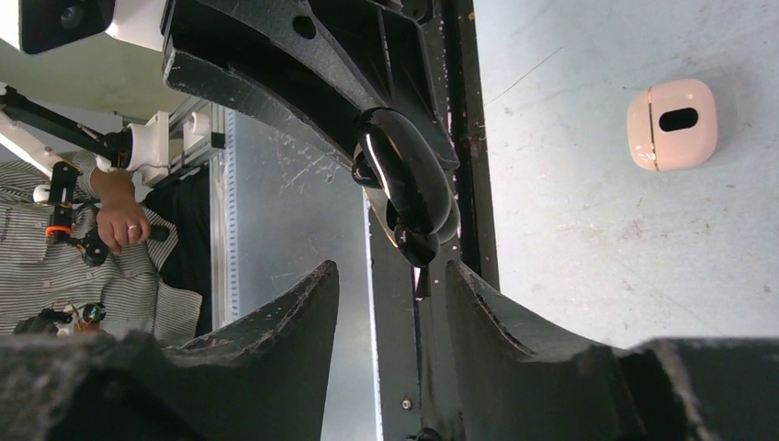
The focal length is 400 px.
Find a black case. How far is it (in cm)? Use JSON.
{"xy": [404, 189], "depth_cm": 12.9}
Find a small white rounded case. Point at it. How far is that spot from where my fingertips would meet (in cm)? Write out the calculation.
Where the fingertips would meet: at (390, 268), depth ≈ 14.9 cm
Small white rounded case: at (671, 124), depth ≈ 23.1 cm
Ahead = object depth - fingertip depth = 23.1 - 14.9 = 8.2 cm
Right of the fingertips ≈ 16.6 cm
Down from the fingertips ≈ -7.5 cm
Straight-line distance = sqrt(ahead^2 + right^2 + down^2) = sqrt(8.2^2 + 16.6^2 + (-7.5)^2) = 20.0 cm
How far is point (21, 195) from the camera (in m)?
0.84
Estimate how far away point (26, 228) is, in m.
0.82
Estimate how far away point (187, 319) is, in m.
0.93
